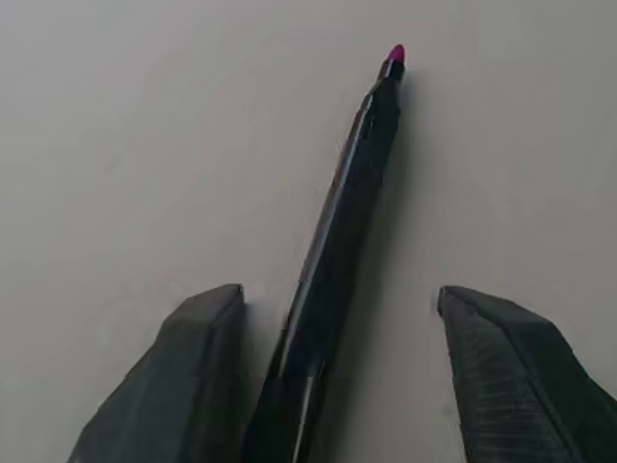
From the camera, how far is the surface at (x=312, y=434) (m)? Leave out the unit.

0.085

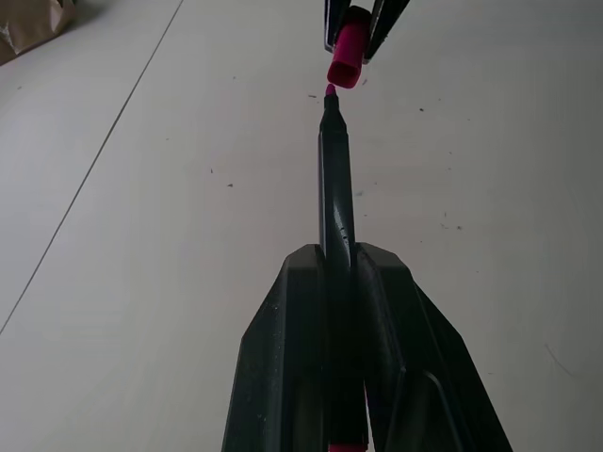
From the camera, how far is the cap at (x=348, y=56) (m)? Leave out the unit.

0.113

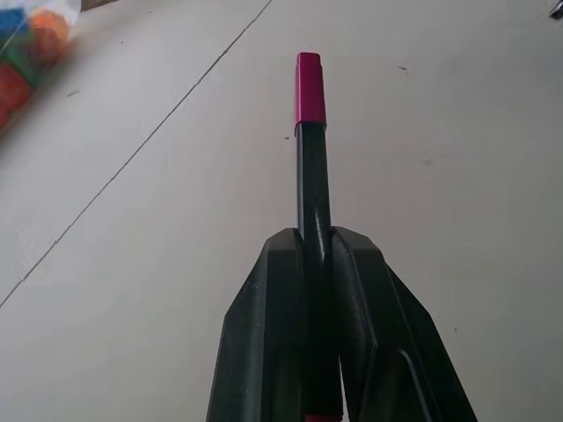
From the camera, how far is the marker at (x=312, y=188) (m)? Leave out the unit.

0.100

